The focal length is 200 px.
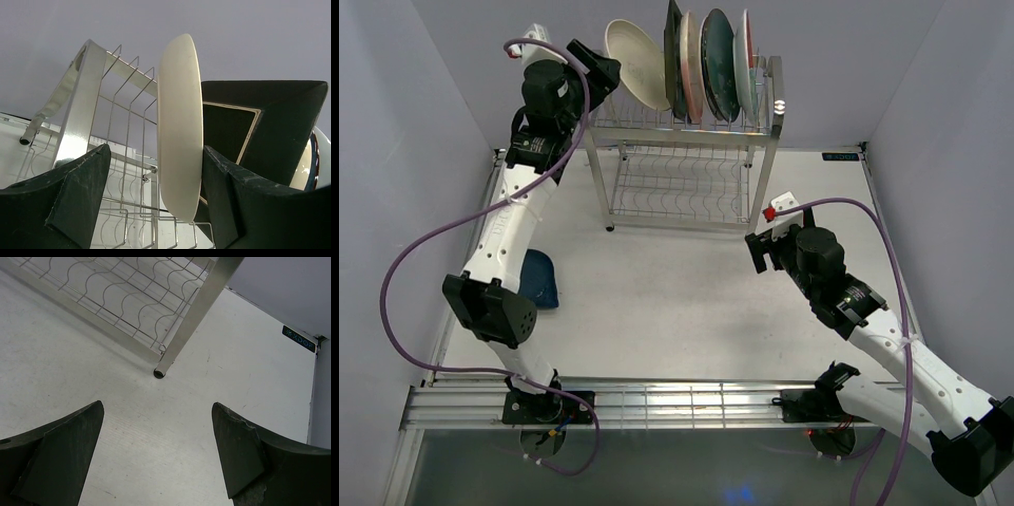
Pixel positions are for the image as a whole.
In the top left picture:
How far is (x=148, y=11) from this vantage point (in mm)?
339

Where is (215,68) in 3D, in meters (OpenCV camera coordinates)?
(0.120, -0.130, 0.455)

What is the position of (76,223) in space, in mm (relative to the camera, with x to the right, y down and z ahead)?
(-40, 45, 93)

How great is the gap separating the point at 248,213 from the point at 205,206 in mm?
189

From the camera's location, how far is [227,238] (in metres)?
0.09

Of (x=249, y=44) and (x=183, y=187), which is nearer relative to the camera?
(x=183, y=187)

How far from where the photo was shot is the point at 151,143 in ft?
2.33

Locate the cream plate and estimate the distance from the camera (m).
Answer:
(178,129), 0.134 m

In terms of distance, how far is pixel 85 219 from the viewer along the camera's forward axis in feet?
0.34

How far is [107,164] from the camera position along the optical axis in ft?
0.47

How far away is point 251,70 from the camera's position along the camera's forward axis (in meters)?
0.47

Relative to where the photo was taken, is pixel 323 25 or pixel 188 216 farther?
pixel 323 25

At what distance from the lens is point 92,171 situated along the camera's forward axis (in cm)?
11.4

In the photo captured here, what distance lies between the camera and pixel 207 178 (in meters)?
0.12

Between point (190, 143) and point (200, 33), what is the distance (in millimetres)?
318

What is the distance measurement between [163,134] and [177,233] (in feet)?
2.19

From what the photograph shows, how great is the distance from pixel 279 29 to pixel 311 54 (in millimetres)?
121

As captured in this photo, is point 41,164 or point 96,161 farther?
point 41,164
